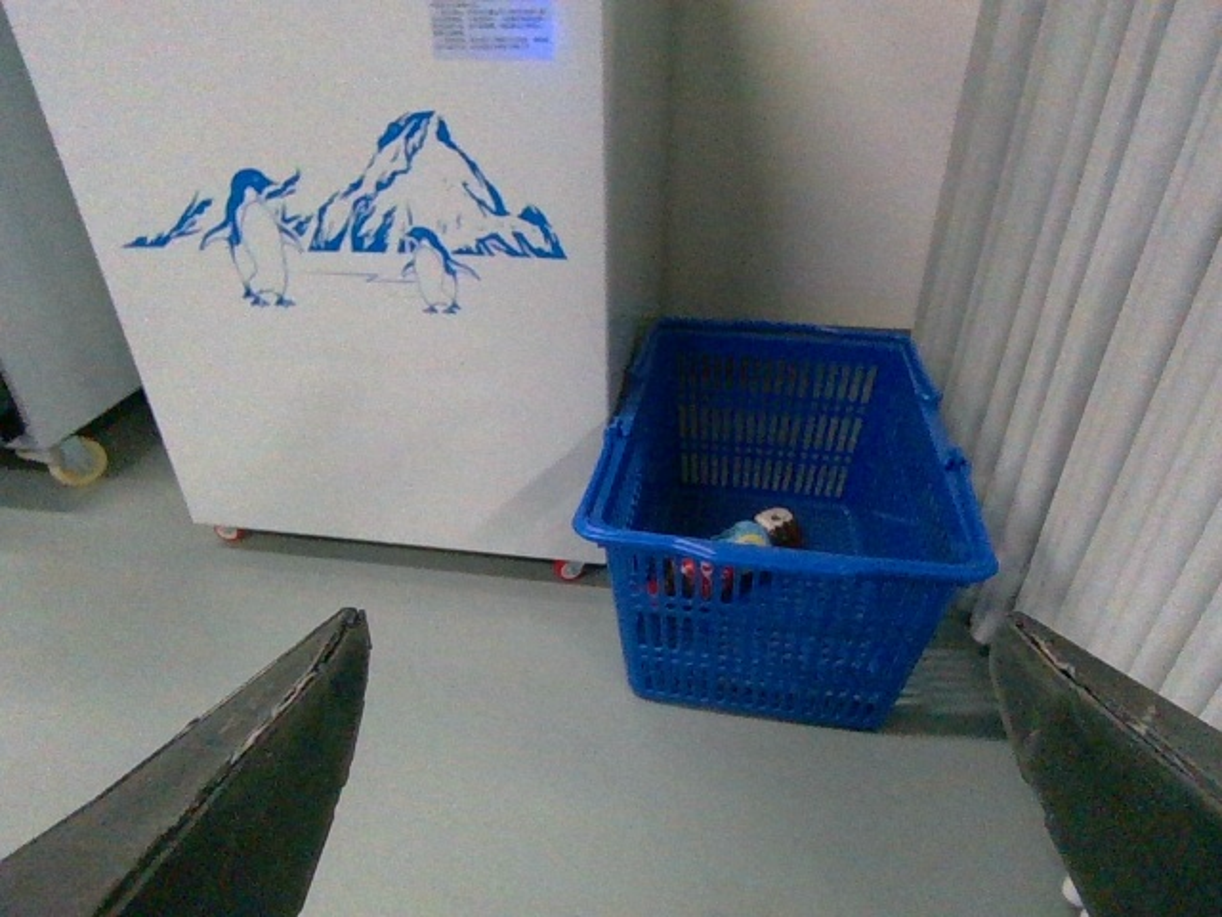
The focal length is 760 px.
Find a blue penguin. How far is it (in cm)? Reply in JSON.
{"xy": [252, 230], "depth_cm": 70.6}
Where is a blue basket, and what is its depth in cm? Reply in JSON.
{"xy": [739, 421], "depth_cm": 99.2}
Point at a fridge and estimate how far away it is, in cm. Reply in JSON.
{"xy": [371, 214], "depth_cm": 68.3}
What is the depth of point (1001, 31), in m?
0.739
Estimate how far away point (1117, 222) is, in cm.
54.5
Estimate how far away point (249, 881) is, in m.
0.075
